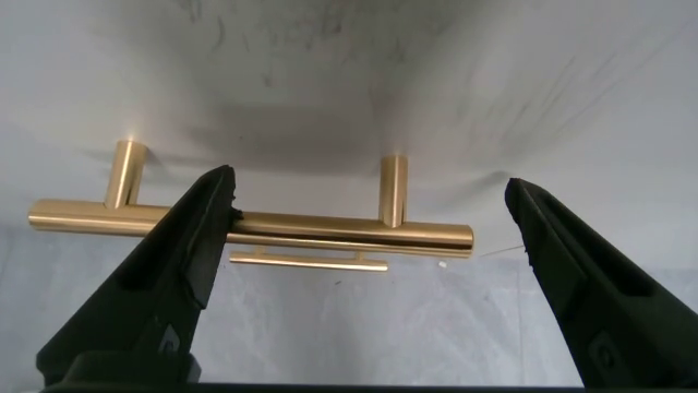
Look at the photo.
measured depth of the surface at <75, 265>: 540 mm
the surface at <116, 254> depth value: 542 mm
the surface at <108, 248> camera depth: 547 mm
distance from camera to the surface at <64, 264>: 541 mm
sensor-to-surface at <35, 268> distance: 546 mm
